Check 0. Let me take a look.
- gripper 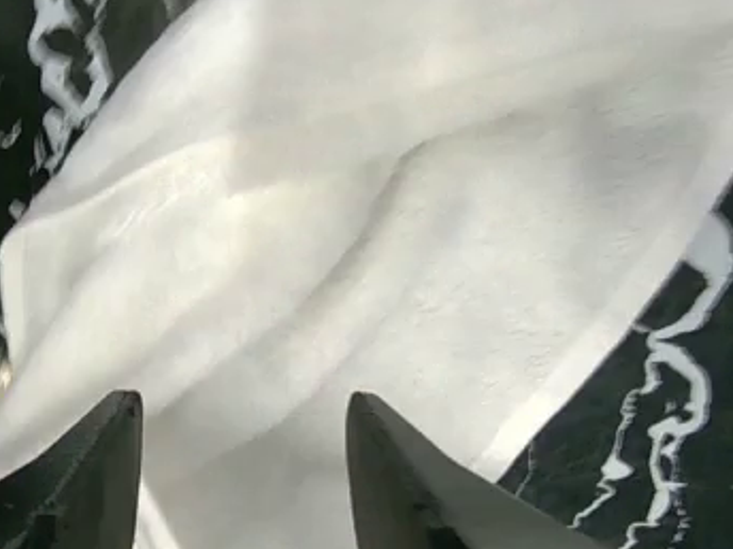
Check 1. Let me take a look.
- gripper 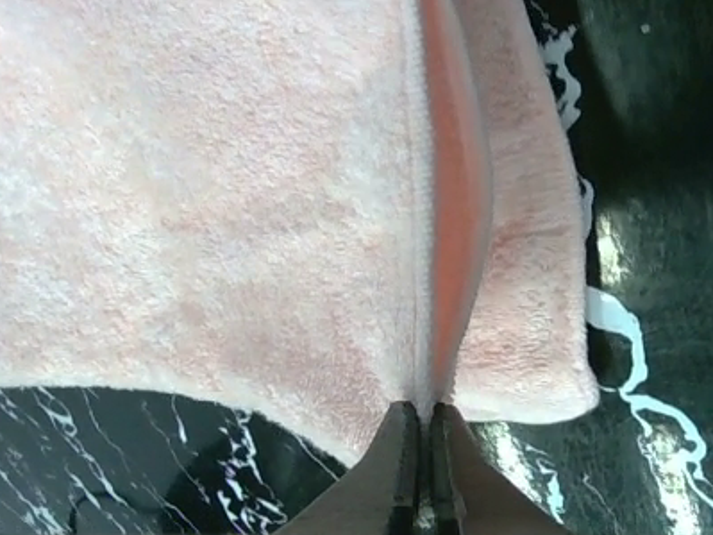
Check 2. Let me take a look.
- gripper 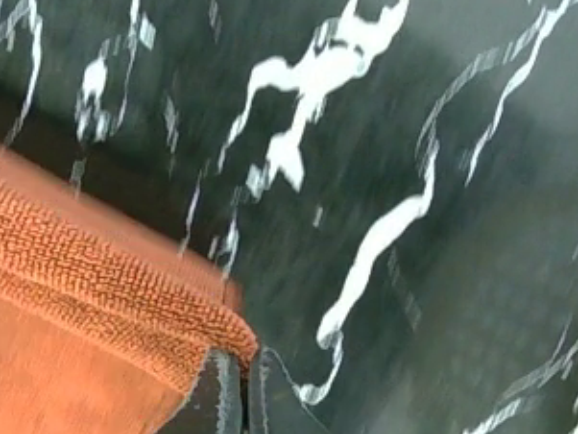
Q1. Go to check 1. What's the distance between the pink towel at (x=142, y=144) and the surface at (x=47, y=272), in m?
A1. around 0.094 meters

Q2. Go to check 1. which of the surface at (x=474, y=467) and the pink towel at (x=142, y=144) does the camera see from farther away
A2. the pink towel at (x=142, y=144)

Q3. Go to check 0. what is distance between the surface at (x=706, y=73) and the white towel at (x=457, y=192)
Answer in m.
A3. around 0.060 meters

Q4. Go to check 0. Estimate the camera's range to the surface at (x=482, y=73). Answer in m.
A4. around 0.181 meters

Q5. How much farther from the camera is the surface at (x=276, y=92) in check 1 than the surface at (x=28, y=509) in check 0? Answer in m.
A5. 0.114 meters

